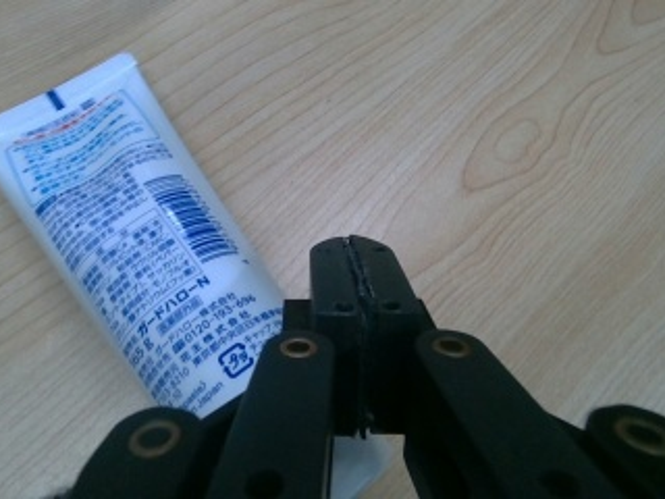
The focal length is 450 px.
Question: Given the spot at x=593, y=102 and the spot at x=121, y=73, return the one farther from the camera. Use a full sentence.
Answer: Seen from the camera, of the spot at x=593, y=102 and the spot at x=121, y=73 the further one is the spot at x=593, y=102.

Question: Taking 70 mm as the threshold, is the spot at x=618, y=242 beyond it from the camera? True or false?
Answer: true

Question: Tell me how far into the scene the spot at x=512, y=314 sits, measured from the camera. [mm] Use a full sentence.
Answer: In this image, the depth of the spot at x=512, y=314 is roughly 147 mm.

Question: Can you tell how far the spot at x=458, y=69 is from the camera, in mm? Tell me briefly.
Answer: The spot at x=458, y=69 sits 184 mm from the camera.

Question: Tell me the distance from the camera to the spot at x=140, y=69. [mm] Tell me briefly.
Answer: The spot at x=140, y=69 is at a depth of 163 mm.

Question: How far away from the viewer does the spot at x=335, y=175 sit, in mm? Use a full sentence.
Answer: From where the picture was taken, the spot at x=335, y=175 is about 157 mm away.

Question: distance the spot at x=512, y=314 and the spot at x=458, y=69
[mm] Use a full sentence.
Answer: The 3D distance between the spot at x=512, y=314 and the spot at x=458, y=69 comes to 100 mm.

